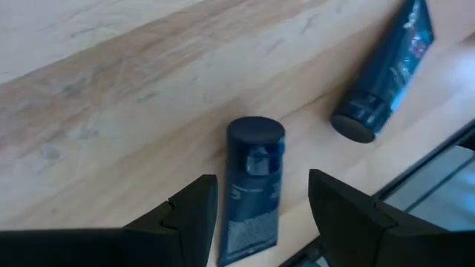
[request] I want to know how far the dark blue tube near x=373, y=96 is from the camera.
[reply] Its depth is about 13 centimeters.
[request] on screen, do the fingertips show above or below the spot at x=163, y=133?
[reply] In the camera image, the fingertips are below the spot at x=163, y=133.
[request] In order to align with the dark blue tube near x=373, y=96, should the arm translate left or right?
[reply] Should be right.
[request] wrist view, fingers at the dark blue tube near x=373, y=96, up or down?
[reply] I'd say up.
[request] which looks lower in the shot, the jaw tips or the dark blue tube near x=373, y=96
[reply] In the shot, the jaw tips appear lower than the dark blue tube near x=373, y=96.
